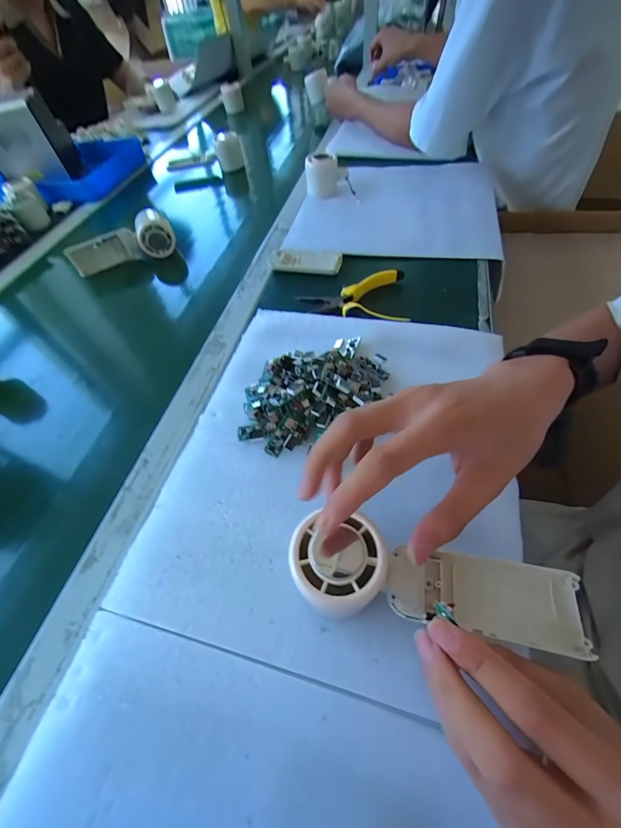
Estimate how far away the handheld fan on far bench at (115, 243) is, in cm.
54.3
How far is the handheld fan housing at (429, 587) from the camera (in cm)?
19.4
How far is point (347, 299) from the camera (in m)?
0.418
